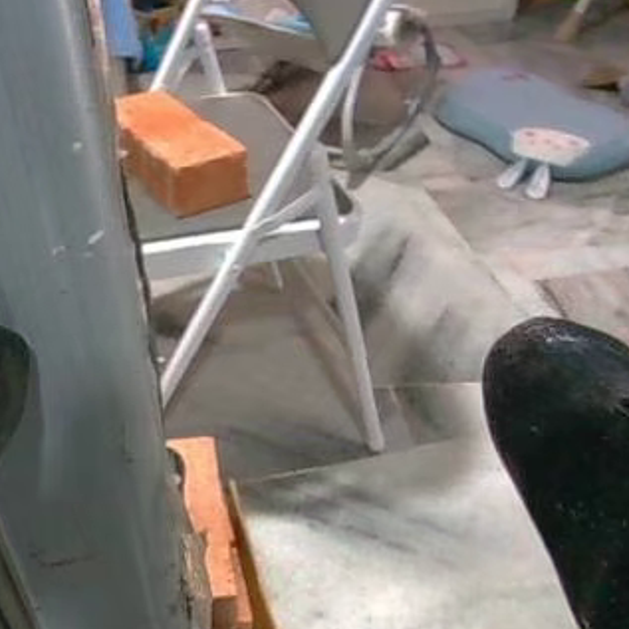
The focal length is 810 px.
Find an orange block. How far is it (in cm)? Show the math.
Location: (187, 161)
Opposite edges: (151, 193), (202, 119)
Size in pixels = √((202 - 151)² + (193 - 119)²) = 90 px
True size ≈ 10.3 cm
Depth = focal length · true size / size in pixels = 810 · 10.3 / 90 = 92.7 cm
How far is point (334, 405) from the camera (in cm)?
116.6
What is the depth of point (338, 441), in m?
1.116
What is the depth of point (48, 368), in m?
0.117
